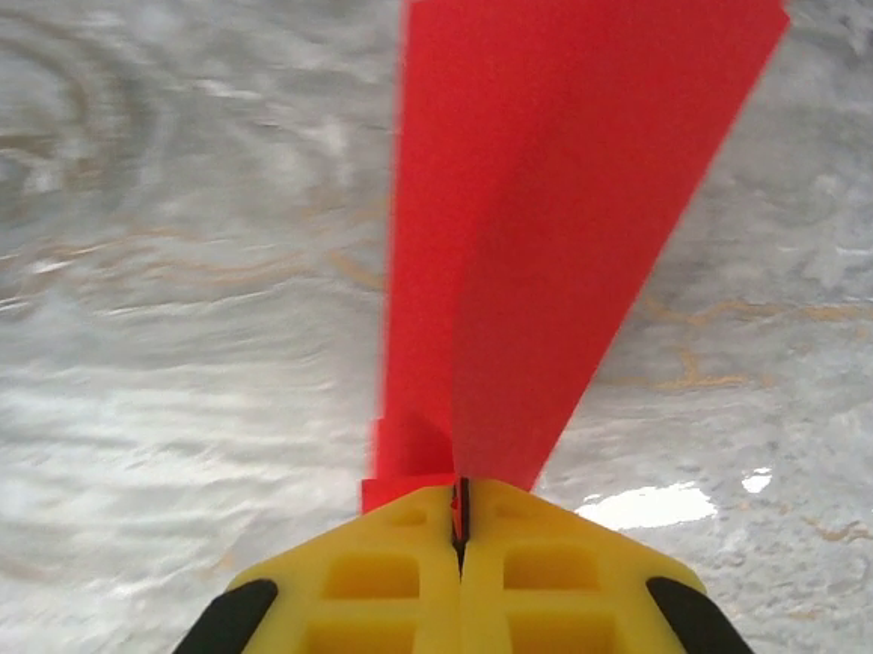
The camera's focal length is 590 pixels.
- finger-to-paper plane near (573, 187) gap (centimetres): 8
